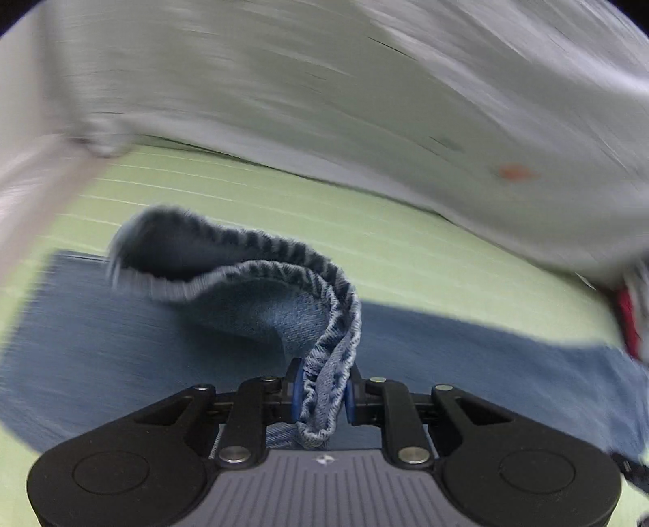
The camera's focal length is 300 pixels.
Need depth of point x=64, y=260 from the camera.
The depth is 0.241 meters.
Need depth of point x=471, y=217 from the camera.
The depth is 0.469 meters.
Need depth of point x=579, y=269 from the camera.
The depth is 0.480 meters.
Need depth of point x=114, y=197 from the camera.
The depth is 0.324 meters.
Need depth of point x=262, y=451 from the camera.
The depth is 0.064 meters.
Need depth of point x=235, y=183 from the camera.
The depth is 0.386 meters.
